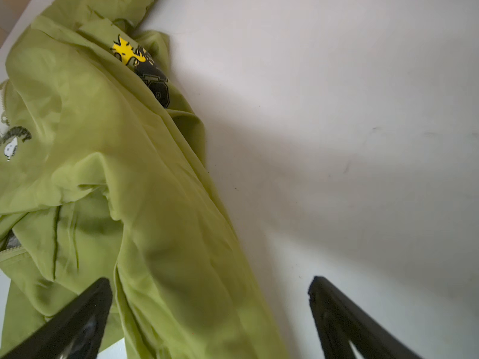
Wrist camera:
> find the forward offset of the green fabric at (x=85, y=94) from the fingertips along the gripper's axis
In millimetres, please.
121mm
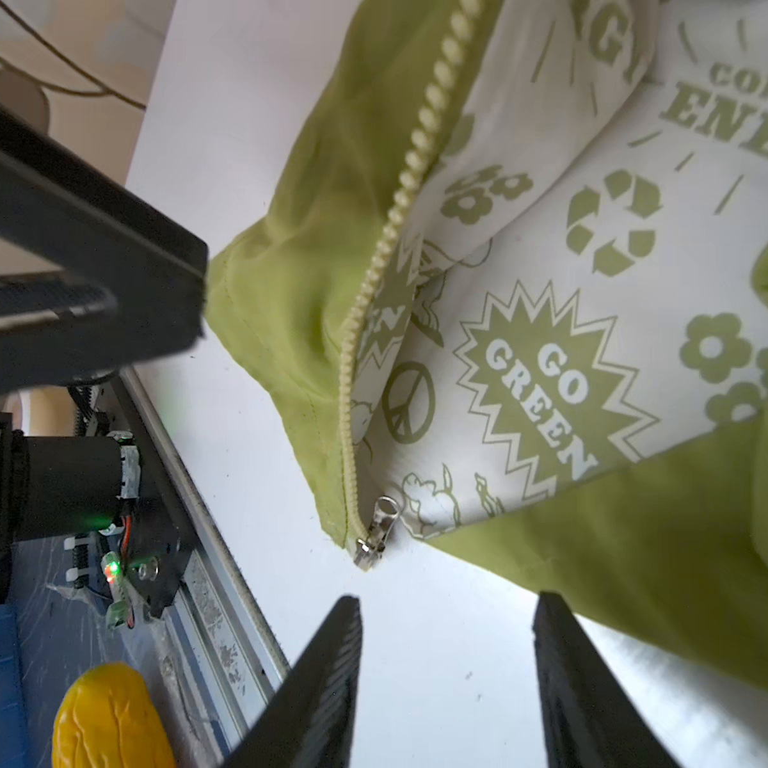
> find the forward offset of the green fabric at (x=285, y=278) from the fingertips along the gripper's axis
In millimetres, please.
78mm
